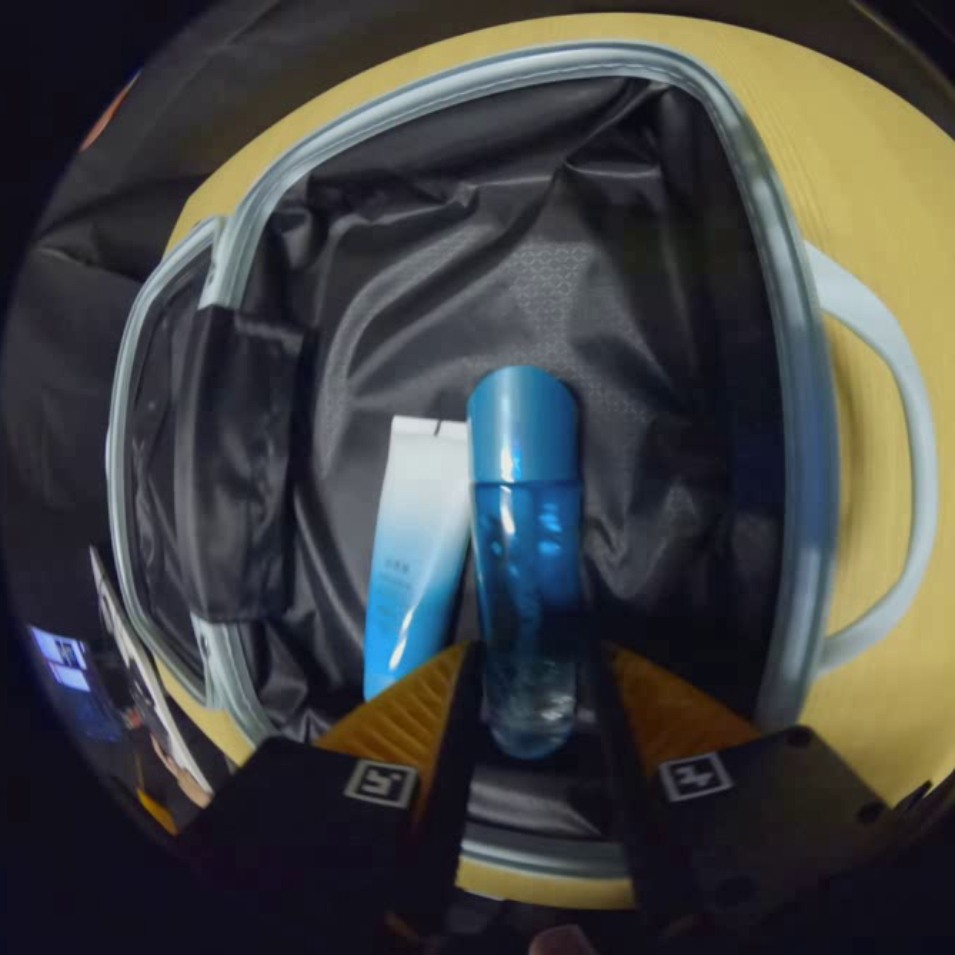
Would a ruler show the blue bottle as wider than 7 centimetres? Return a boolean.
false

